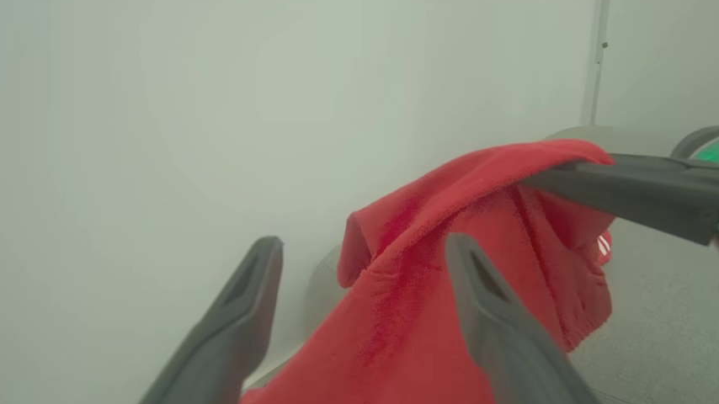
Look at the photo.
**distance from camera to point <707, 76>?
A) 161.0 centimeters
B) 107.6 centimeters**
B

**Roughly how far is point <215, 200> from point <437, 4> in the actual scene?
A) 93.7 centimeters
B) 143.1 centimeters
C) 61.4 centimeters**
C

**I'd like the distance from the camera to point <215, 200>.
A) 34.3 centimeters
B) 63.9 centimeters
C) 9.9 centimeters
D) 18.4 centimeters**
B

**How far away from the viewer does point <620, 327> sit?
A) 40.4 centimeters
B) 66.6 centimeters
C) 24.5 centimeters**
A

